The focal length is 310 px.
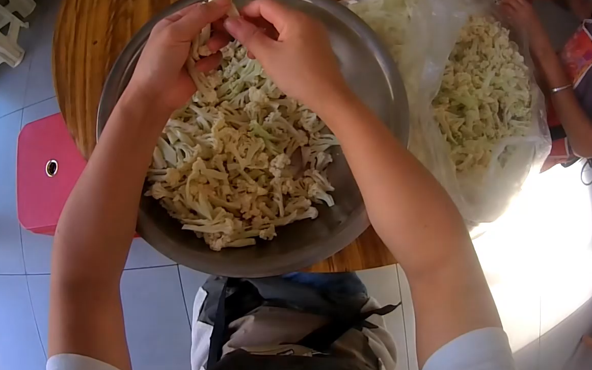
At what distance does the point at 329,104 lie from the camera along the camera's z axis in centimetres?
25.1

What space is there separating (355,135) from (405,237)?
0.104m

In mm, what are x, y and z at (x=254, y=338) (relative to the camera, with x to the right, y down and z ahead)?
(-61, 225, 418)

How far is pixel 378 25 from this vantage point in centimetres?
38.3

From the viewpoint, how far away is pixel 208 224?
316 millimetres

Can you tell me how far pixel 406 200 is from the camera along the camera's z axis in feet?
0.861

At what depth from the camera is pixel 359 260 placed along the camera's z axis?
0.410 meters

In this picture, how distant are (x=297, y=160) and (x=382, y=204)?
161mm

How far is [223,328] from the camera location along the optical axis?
0.451 meters

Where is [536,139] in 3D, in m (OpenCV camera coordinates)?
(0.381, -0.068, 0.383)

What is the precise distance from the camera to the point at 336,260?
40.8cm

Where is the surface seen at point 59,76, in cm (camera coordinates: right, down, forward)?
(-41.4, -18.5, 40.5)

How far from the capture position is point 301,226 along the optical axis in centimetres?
38.6

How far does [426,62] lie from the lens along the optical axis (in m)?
0.325

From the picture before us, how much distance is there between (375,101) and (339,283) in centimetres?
30.0
